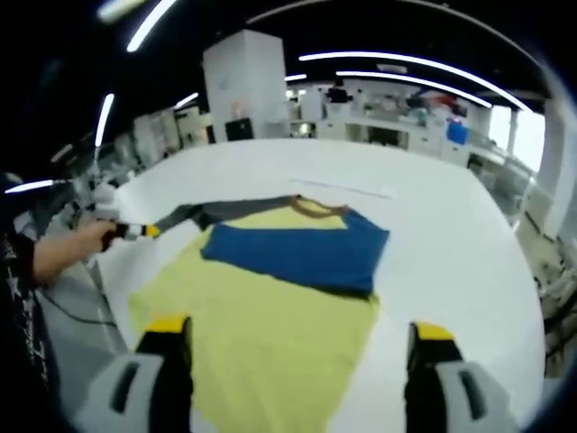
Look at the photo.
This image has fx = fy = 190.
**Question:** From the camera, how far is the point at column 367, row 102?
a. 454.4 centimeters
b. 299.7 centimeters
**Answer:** a

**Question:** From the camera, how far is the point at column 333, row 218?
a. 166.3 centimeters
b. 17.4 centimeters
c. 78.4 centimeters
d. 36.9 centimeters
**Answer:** d

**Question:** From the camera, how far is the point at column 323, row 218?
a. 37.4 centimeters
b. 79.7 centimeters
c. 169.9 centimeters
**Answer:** a

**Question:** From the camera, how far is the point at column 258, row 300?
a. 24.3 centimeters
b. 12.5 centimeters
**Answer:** a

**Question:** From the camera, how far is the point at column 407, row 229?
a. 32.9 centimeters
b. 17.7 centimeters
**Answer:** a

